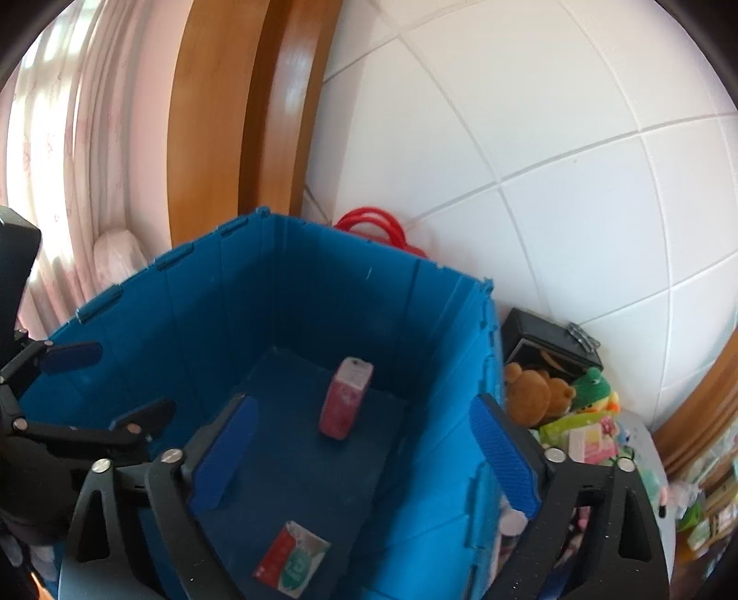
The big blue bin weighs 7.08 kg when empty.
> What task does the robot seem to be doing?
Moving small items into or out of a container
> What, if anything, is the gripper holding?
Nothing; it looks empty
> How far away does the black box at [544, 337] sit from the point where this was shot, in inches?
Depth: 21.3 inches.
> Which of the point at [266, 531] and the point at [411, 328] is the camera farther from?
The point at [411, 328] is deeper.
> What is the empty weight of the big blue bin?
The big blue bin weighs 7.08 kg when empty.
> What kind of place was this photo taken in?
A room indoors, with a white tiled wall
